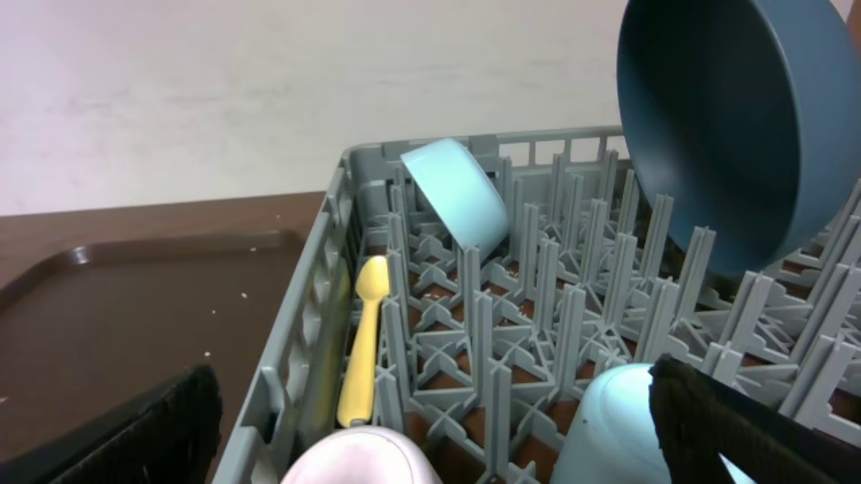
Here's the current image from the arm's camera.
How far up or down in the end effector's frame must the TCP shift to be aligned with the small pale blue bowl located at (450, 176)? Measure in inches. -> down by 1.1 in
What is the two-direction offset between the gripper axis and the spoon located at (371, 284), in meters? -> left by 0.047 m / down by 0.115 m
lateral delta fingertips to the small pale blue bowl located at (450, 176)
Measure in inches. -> right by 0.7 in
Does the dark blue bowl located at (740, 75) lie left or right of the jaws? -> right
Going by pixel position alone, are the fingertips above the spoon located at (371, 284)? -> no
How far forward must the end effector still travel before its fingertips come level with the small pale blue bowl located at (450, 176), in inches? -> approximately 10.5 in
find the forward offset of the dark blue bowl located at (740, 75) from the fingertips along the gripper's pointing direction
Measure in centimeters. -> approximately 24.7 cm
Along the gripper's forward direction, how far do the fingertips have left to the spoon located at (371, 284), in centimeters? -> approximately 24.6 cm
